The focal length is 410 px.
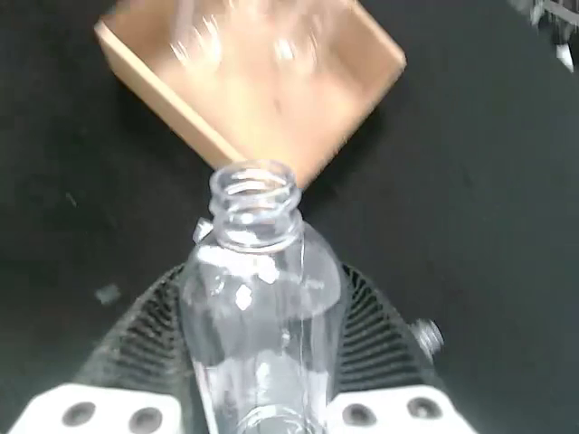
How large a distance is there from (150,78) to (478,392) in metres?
0.344

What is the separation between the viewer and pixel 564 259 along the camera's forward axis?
0.376 m

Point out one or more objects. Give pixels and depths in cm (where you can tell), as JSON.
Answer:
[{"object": "box", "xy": [298, 117], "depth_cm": 33.5}, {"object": "clear bottle", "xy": [257, 262]}]

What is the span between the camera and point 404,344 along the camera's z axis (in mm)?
92

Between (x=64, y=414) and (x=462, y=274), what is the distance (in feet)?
1.104

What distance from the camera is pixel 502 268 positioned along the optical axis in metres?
0.360

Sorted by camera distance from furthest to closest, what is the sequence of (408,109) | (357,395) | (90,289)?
1. (408,109)
2. (90,289)
3. (357,395)

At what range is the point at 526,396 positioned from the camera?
345mm

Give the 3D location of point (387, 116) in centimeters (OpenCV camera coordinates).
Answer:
(9.0, -8.5, 35.8)

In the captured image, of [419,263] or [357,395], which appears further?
[419,263]

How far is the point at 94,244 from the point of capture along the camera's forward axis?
0.945 feet

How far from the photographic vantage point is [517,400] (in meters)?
0.343

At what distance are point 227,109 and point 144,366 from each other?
0.261 m

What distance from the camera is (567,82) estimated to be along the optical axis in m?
0.414

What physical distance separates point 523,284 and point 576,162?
14.0cm

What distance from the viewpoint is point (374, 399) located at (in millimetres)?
77

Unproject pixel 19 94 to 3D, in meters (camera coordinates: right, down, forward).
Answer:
(-0.185, -0.083, 0.288)

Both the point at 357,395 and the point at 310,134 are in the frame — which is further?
the point at 310,134
